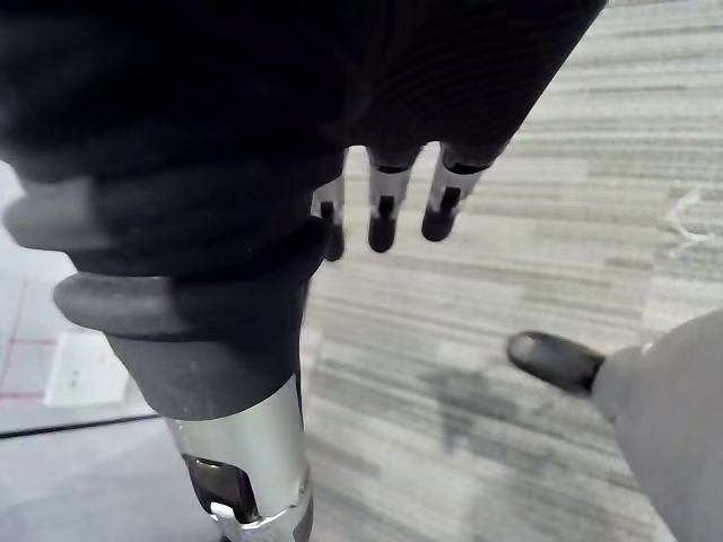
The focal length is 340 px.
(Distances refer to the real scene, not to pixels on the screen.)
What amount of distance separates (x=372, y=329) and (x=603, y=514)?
0.431 metres

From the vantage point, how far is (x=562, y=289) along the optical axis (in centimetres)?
53.3

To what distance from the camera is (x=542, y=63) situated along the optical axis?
62 mm

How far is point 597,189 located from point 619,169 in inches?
1.59

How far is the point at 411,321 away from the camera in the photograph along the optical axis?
630 mm

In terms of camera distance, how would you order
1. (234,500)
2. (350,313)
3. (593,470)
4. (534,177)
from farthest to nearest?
(350,313), (534,177), (593,470), (234,500)

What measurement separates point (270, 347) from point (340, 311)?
0.634m

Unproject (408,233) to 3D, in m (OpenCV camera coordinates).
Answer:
(0.103, -0.101, 0.659)

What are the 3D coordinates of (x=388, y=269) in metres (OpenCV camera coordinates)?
(0.064, -0.032, 0.667)

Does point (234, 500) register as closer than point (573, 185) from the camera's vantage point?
Yes

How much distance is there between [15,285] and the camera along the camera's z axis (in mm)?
317

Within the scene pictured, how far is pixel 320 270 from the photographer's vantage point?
0.739 meters

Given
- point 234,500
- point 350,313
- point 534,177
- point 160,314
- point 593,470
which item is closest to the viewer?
point 160,314

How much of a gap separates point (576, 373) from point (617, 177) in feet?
0.995

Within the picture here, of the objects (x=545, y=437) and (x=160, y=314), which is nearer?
(x=160, y=314)

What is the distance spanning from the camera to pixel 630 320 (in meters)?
0.491

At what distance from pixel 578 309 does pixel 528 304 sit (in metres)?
0.068

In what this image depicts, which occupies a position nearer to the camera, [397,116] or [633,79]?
[397,116]

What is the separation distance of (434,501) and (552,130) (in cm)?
64.6

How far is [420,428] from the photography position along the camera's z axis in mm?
593

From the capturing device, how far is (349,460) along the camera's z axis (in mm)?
645

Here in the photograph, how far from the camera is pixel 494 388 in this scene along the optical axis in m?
0.552

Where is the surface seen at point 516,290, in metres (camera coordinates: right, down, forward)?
(0.263, 0.008, 0.560)
